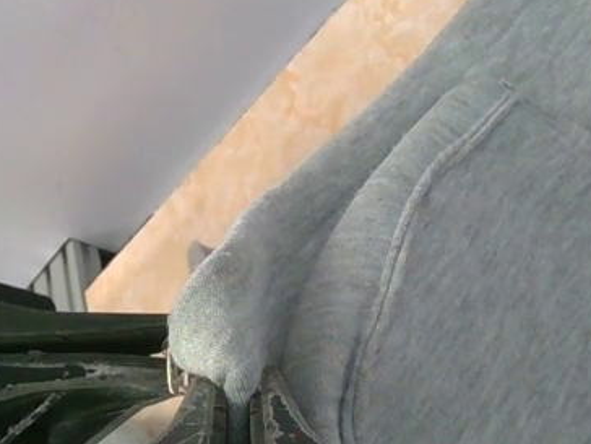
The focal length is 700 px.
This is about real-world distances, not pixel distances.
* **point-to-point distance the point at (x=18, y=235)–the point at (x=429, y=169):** 49.3 cm
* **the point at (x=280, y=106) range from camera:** 48.3 cm
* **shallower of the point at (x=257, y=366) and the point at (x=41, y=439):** The point at (x=257, y=366)
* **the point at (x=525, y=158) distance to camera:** 23.2 cm
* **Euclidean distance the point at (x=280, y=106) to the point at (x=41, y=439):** 33.4 cm
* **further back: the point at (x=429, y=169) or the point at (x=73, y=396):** The point at (x=429, y=169)
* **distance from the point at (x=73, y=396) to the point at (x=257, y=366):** 6.6 cm
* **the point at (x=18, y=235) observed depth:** 61.5 cm
